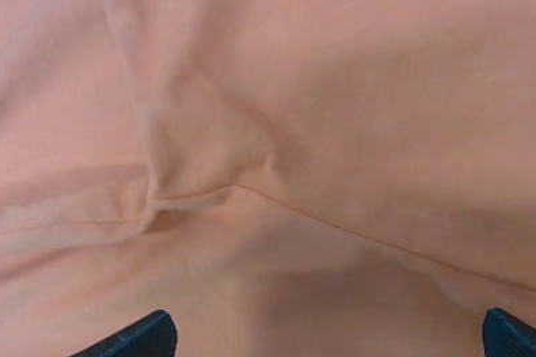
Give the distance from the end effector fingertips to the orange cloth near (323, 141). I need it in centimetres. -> around 5.5 cm
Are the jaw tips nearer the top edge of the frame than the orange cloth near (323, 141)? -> no
